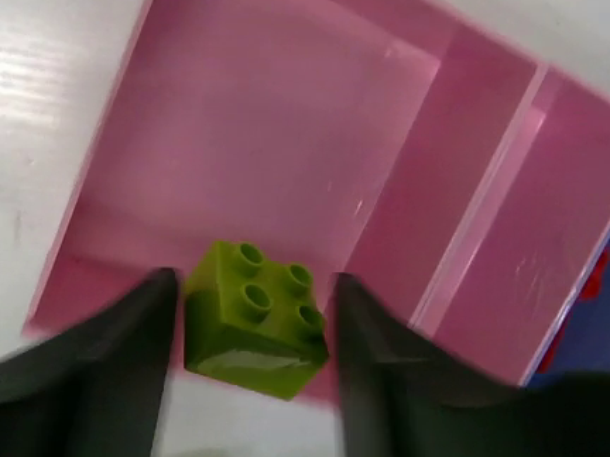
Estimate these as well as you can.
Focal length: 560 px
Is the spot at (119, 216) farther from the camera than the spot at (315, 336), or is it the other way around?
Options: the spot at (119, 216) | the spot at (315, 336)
the spot at (119, 216)
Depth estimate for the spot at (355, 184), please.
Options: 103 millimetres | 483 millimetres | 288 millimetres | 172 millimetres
288 millimetres
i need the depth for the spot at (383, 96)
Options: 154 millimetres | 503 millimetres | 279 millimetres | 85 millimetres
279 millimetres
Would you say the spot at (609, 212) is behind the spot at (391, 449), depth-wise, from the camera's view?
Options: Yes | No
Yes
